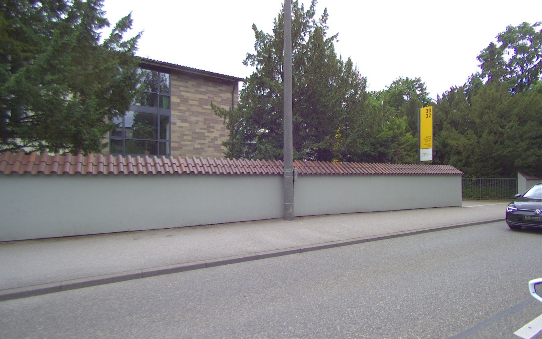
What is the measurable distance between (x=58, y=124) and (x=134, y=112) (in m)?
11.9

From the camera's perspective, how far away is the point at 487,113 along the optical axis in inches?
774

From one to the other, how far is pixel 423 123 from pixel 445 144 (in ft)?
38.1

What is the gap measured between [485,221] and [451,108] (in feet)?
62.2

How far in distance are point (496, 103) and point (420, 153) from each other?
36.8 feet

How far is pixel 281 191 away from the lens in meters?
9.19

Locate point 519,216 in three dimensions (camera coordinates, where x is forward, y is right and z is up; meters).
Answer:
(8.58, 7.61, -1.33)

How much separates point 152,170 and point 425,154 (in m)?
12.6

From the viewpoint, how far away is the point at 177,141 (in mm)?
18849

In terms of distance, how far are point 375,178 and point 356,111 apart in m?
3.34

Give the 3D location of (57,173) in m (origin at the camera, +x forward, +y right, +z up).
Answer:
(6.22, -4.83, -0.05)

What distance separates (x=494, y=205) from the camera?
15038 millimetres

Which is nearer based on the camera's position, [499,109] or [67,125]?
[67,125]

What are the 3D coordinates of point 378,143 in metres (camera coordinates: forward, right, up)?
(13.40, 5.09, 1.28)

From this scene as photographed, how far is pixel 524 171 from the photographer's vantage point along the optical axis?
19886 mm

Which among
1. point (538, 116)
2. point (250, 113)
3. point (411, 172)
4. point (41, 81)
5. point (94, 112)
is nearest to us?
point (41, 81)

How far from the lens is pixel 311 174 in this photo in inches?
393

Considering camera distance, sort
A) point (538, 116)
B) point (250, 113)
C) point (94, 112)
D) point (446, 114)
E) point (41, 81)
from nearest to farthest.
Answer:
1. point (41, 81)
2. point (94, 112)
3. point (250, 113)
4. point (538, 116)
5. point (446, 114)

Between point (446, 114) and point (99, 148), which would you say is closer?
point (99, 148)

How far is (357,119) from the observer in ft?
39.4

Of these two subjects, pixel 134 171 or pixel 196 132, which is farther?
pixel 196 132

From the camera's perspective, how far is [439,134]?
953 inches

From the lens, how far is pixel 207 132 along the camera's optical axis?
20.1 m
